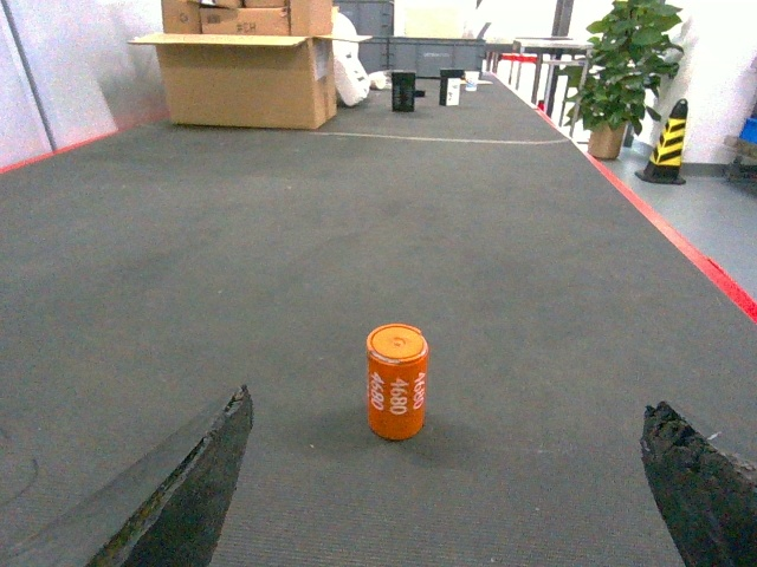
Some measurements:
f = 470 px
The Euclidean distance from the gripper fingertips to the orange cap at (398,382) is 23.7 cm.
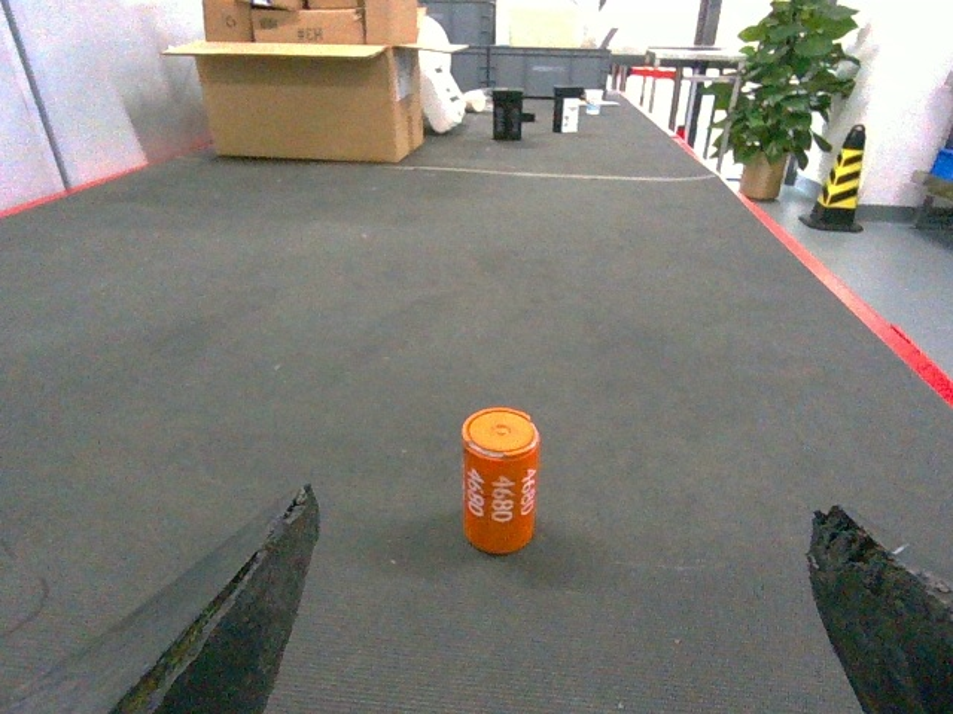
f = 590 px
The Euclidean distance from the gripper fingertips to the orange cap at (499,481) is 23.9 cm.
